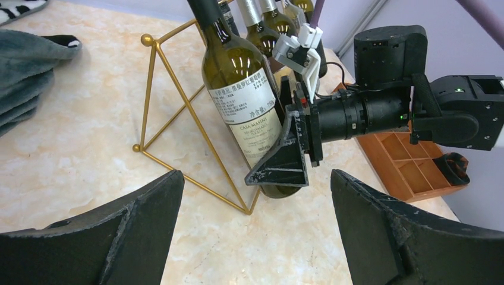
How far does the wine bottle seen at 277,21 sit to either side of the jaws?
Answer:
That's 3.9 centimetres to the right.
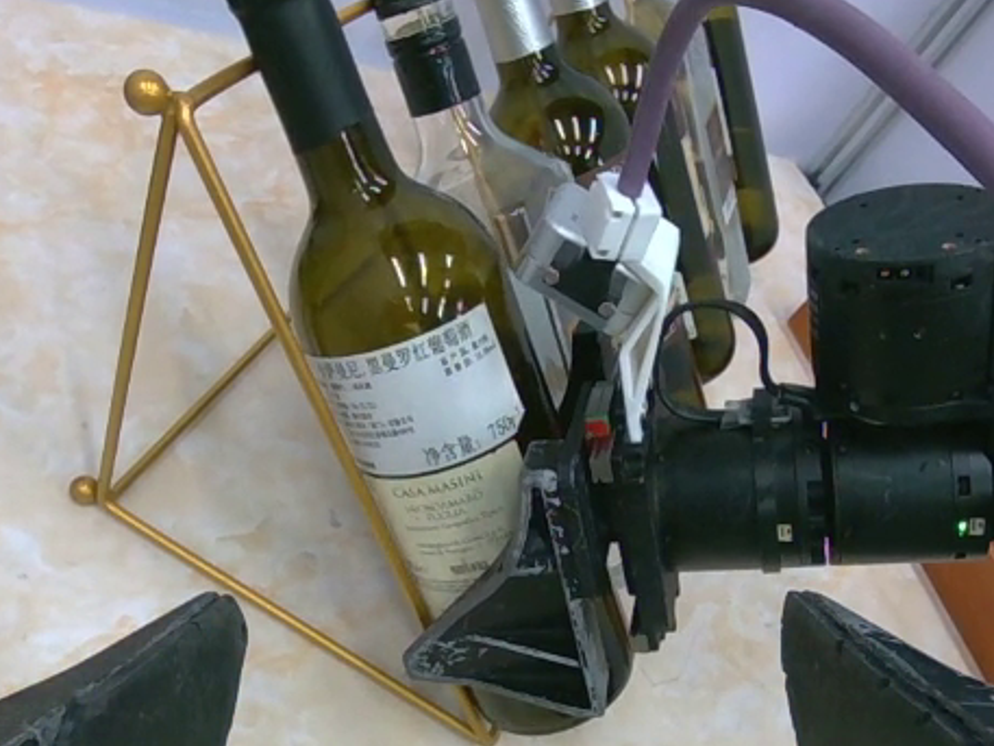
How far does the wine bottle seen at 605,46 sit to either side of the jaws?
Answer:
That's 5.0 centimetres to the right.
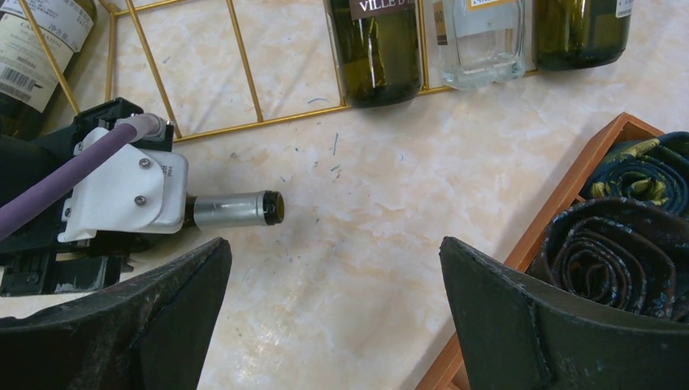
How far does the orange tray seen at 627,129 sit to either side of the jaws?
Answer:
That's 23.5 centimetres to the right.
